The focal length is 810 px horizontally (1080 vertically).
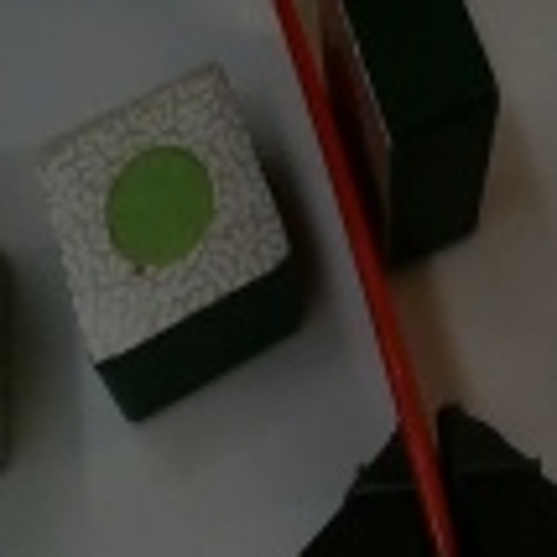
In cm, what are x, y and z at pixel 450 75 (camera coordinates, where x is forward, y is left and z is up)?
(11.6, -2.5, 2.2)

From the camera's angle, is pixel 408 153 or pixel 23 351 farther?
pixel 23 351

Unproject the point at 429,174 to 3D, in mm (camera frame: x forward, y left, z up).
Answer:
(122, -23, 12)

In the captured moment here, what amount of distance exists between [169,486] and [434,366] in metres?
0.05

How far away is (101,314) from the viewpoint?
125 mm

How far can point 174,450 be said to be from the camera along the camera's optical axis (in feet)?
0.45

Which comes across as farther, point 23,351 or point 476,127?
point 23,351

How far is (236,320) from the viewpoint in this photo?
13.0cm

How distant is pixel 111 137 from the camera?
0.440 feet

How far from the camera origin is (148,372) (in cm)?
12.9

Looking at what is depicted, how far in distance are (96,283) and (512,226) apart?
0.07m

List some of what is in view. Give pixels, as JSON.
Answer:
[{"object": "flat red toy knife", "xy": [294, 23]}]

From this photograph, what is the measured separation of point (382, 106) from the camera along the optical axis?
0.380ft

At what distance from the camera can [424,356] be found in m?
0.14

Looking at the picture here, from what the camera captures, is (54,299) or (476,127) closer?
(476,127)

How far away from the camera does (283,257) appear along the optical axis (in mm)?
124

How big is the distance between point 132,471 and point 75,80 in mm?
59

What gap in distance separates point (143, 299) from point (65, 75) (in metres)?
0.05
